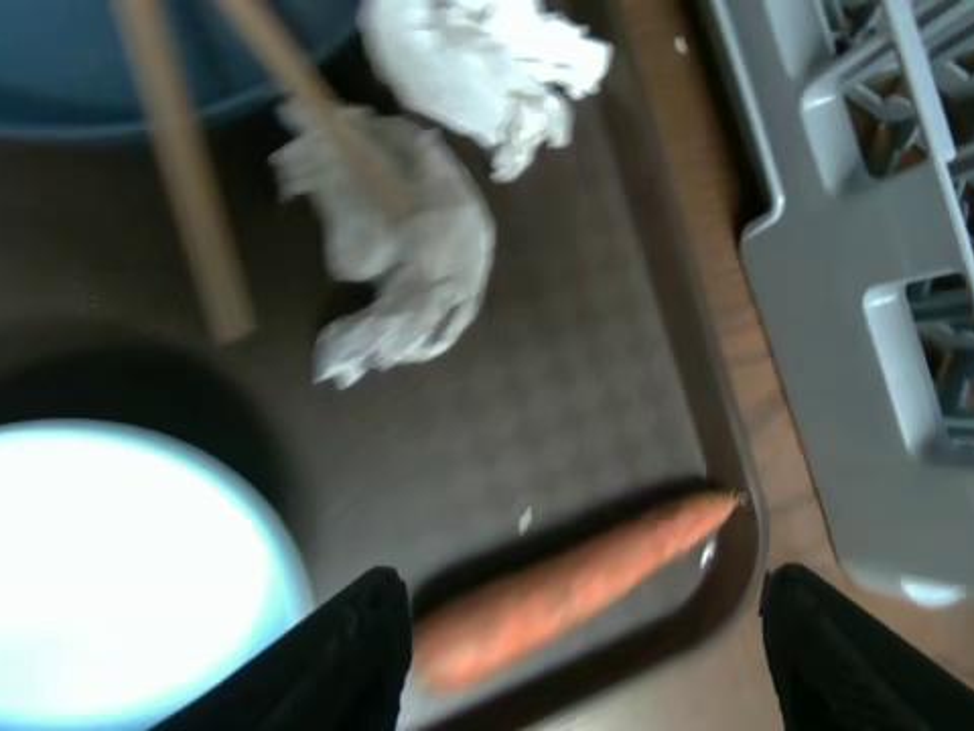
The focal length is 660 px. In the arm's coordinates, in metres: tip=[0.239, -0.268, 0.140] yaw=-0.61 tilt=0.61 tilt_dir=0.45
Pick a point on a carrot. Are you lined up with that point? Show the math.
Carrot: at (528, 608)
Spot straight below the gripper: (444, 485)
Error right in the image ≈ 0.026 m
Error up in the image ≈ -0.038 m
Image right, in the arm's axes = (cos(yaw), sin(yaw)) = (cos(-0.61), sin(-0.61)) = (0.820, -0.573)
Image up, in the arm's axes = (-sin(yaw), cos(yaw)) = (0.573, 0.820)
Move = error right * image right + error up * image up = 0.026 * (0.820, -0.573) + (-0.038) * (0.573, 0.820) = (0.000, -0.046) m
New position = tip + move = (0.239, -0.268) + (0.000, -0.046) = (0.239, -0.314) m
Length of the move = sqrt(0.000^2 + (-0.046)^2) = 0.046 m
Lined up (within 0.02 m)? 0.046 >= 0.02, so no
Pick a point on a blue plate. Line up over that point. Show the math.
Blue plate: at (29, 63)
Spot straight below the gripper: (444, 485)
Error right in the image ≈ -0.130 m
Error up in the image ≈ 0.130 m
Image right, in the arm's axes = (cos(yaw), sin(yaw)) = (cos(-0.61), sin(-0.61)) = (0.820, -0.573)
Image up, in the arm's axes = (-sin(yaw), cos(yaw)) = (0.573, 0.820)
Move = error right * image right + error up * image up = -0.130 * (0.820, -0.573) + 0.130 * (0.573, 0.820) = (-0.032, 0.181) m
New position = tip + move = (0.239, -0.268) + (-0.032, 0.181) = (0.207, -0.087) m
Length of the move = sqrt((-0.032)^2 + 0.181^2) = 0.184 m
Already lined up (within 0.02 m)? 0.184 >= 0.02, so no
